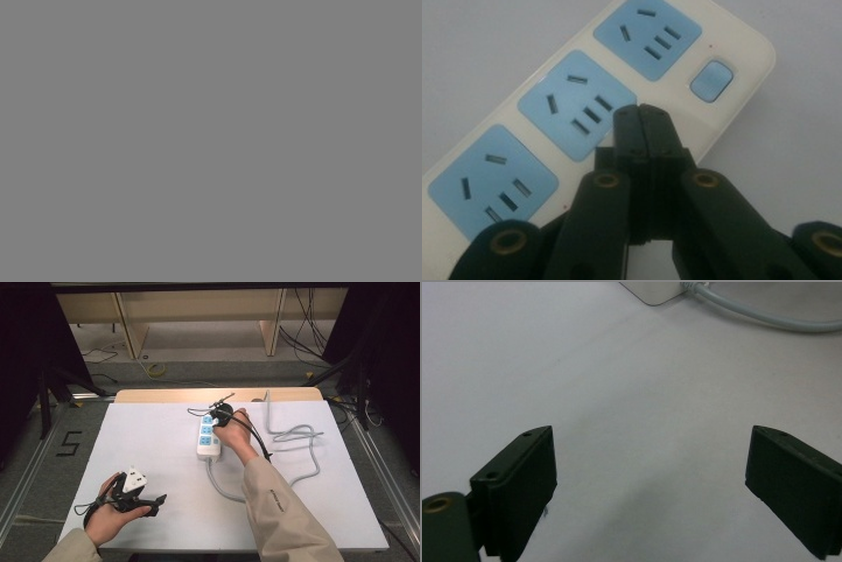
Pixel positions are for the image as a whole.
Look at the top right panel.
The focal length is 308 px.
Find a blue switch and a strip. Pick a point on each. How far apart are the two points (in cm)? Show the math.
Blue switch: at (711, 81), depth ≈ 12.1 cm
Strip: at (524, 153), depth ≈ 11.0 cm
Gap in the image plane ≈ 7.6 cm
Depth gap = 12.1 - 11.0 = 1.1 cm
Distance = √(gap in the image plane² + depth gap²) = √(7.6² + 1.1²) = 7.7 cm
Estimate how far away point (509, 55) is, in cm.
15.6
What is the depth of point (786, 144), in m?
0.142
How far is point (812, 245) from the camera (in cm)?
5.5
